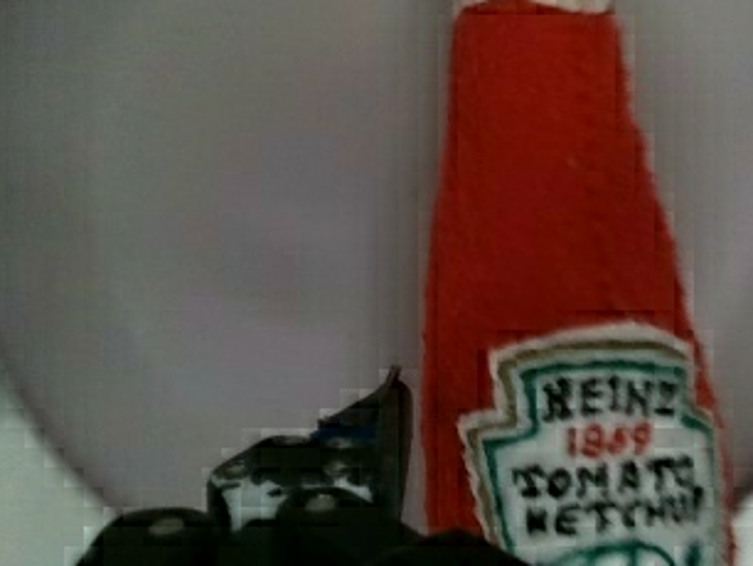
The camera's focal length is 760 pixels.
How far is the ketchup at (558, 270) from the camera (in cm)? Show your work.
True size: about 6.1 cm
Edges: (426, 270), (677, 270)
Size in pixels = 677 - 426 = 251 px
Distance = focal length * true size / size in pixels = 760 * 6.1 / 251 = 18.5 cm
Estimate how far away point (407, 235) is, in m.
0.219
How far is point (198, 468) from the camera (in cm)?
21.7
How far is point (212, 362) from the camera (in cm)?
21.9
